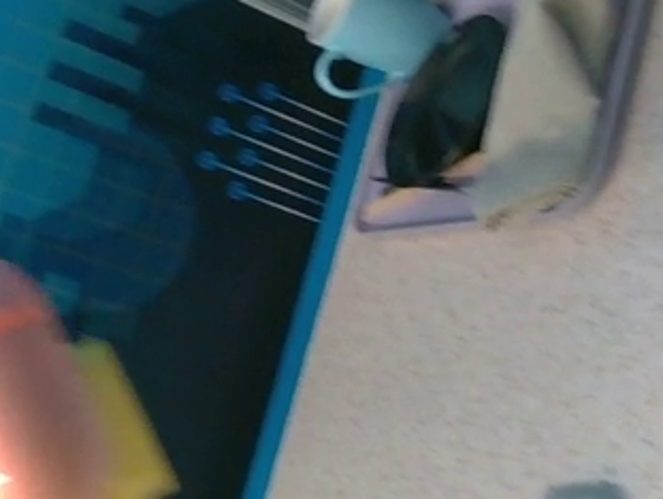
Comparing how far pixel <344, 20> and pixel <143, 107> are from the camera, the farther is pixel <143, 107>.
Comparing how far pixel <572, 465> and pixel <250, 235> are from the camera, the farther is pixel <250, 235>.
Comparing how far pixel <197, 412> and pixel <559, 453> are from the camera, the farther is pixel <197, 412>.
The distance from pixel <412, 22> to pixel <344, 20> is 63 millimeters.
